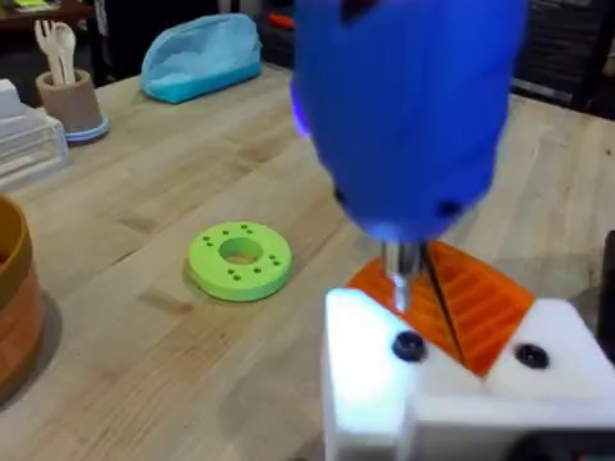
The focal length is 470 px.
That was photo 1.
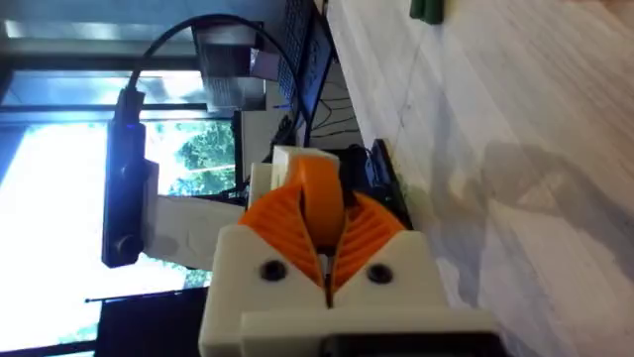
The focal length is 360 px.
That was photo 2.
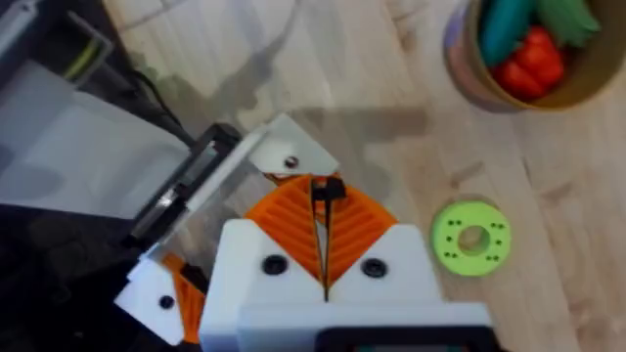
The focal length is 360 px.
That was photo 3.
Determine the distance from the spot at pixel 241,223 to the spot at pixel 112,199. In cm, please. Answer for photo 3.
8.9
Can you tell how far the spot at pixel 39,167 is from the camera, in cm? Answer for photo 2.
300.1
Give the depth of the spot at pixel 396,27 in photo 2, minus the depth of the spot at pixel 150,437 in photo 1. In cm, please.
16.4
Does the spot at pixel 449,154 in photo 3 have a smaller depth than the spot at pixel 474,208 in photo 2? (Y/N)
N.
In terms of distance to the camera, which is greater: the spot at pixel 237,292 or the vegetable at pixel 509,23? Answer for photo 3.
vegetable at pixel 509,23
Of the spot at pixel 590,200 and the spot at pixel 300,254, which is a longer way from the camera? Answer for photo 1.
spot at pixel 590,200
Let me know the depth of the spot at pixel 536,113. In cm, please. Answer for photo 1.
80.2
